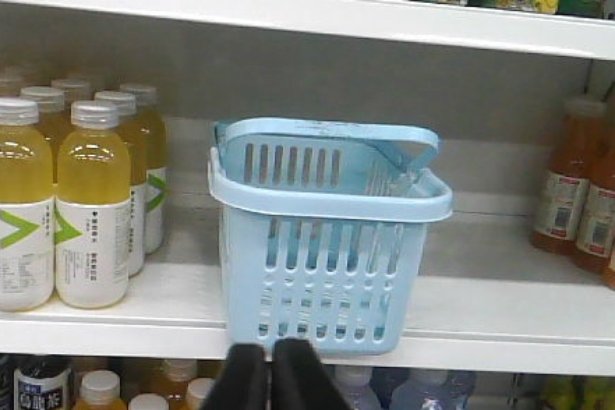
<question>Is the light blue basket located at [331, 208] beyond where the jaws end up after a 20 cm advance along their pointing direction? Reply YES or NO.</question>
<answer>YES.</answer>
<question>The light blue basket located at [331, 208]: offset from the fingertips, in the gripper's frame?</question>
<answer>5.5 cm to the right, 11.1 cm down, 37.7 cm forward.</answer>
